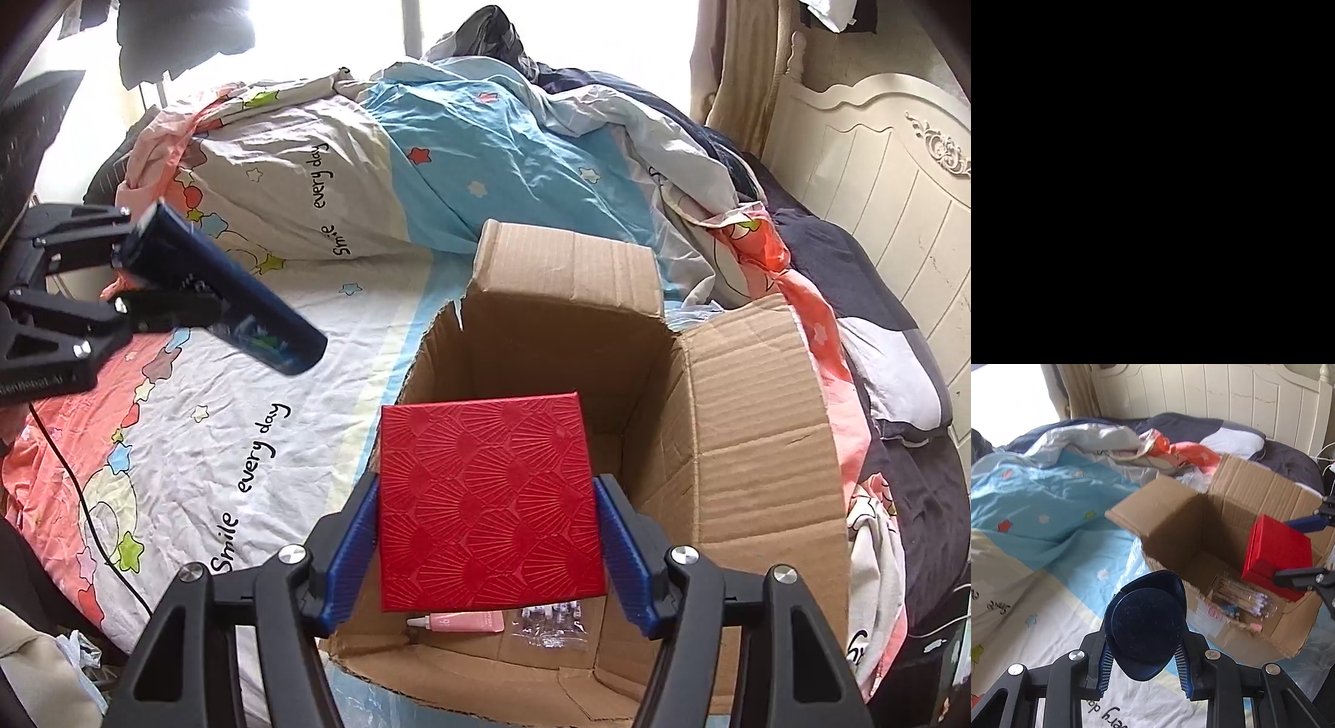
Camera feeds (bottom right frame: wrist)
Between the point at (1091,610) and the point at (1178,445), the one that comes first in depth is the point at (1091,610).
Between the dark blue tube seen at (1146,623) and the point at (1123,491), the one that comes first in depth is the dark blue tube seen at (1146,623).
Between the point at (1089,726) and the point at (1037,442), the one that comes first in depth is the point at (1089,726).
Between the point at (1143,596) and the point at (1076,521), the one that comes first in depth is the point at (1143,596).
